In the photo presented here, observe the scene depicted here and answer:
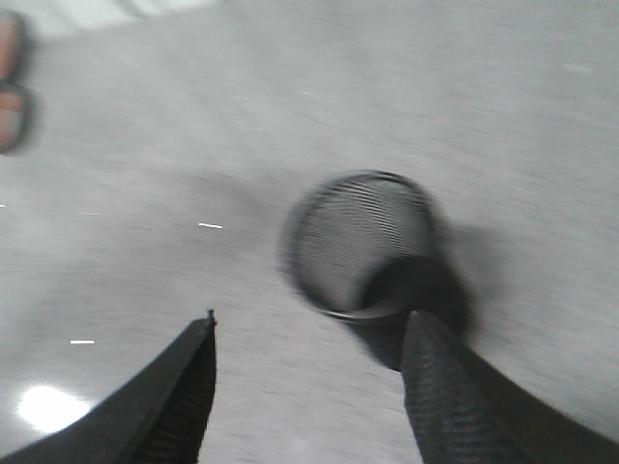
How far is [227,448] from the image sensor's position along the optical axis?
0.322m

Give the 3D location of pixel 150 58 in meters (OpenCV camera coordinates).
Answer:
(-0.240, -0.241, 0.704)

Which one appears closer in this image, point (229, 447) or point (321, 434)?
point (321, 434)

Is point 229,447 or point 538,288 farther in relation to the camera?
point 229,447

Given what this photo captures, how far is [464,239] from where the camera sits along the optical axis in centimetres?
33.0

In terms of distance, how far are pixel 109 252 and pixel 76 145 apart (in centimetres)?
24.4

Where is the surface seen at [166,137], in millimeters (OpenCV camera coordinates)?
(-176, -101, 570)

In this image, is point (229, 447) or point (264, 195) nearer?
point (229, 447)

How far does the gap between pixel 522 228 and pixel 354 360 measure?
0.142 m

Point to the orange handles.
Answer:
(10,83)

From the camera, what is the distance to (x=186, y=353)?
92mm

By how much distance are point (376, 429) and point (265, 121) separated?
33.0 centimetres

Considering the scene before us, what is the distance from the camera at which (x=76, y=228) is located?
547 millimetres

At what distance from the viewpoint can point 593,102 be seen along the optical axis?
1.134 feet

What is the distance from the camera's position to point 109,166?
59.1cm

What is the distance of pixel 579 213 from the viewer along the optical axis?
0.305 meters

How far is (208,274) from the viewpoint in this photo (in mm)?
419

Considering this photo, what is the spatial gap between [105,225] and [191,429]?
19.00 inches

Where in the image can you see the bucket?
(363,244)
